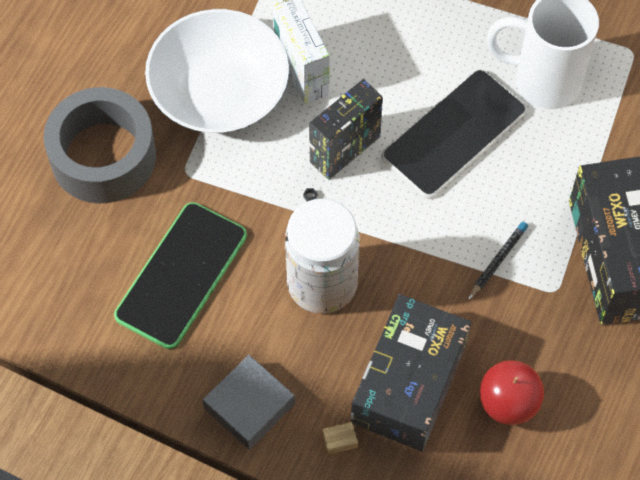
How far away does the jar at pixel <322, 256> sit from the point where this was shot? I'd say 1.49 metres.
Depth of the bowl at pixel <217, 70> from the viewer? Around 1.71 metres.
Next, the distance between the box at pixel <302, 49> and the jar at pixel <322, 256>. My estimate is 0.25 metres.
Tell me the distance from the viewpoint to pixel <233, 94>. Maybe 1.70 metres.
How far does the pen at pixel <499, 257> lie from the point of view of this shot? The depth is 1.61 metres.
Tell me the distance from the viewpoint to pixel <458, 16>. It's 1.74 metres away.
